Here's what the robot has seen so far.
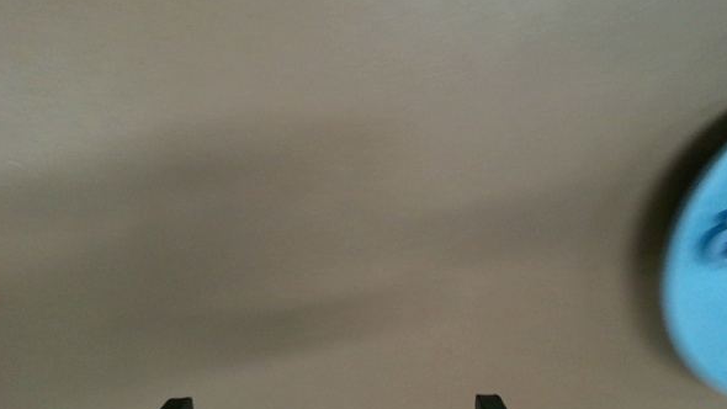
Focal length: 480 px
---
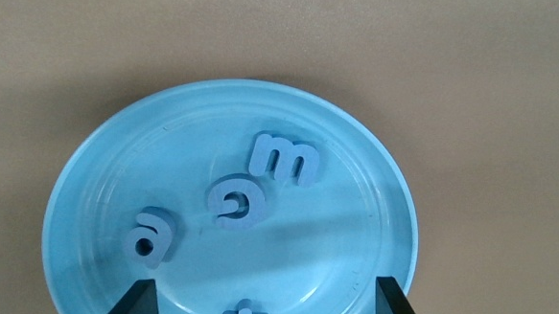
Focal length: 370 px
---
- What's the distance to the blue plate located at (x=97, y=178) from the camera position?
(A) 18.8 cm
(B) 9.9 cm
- A
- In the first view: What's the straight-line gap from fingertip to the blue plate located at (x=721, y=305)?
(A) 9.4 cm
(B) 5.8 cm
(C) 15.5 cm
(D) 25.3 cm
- D
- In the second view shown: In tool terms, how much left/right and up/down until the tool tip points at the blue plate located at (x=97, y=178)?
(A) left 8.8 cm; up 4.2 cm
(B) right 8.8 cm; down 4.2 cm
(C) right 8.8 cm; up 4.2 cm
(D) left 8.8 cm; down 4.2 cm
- A
